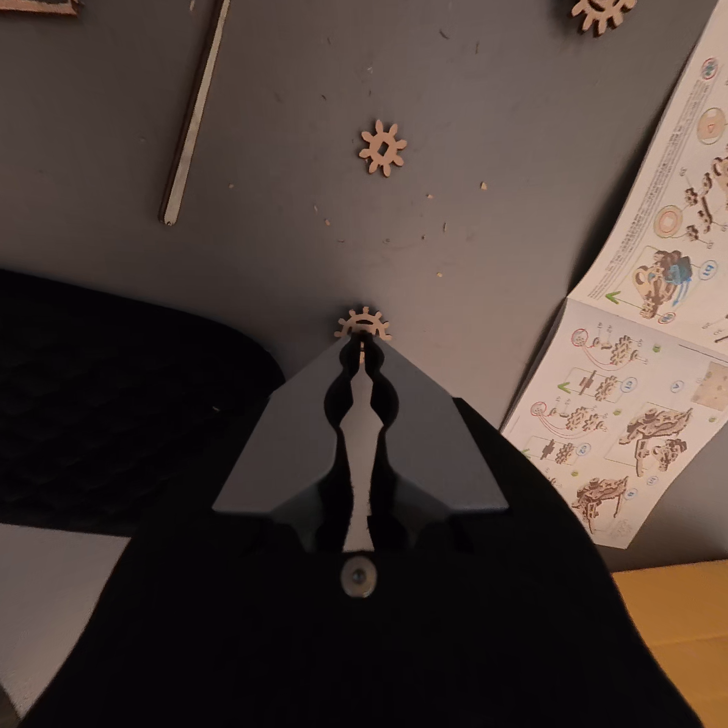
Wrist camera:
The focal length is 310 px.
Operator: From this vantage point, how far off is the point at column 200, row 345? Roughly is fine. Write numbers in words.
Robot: One hundred thirty-nine millimetres.
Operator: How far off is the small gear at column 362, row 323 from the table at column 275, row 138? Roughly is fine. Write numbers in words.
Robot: Eighty-nine millimetres.
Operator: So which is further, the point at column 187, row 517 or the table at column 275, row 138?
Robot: The table at column 275, row 138.
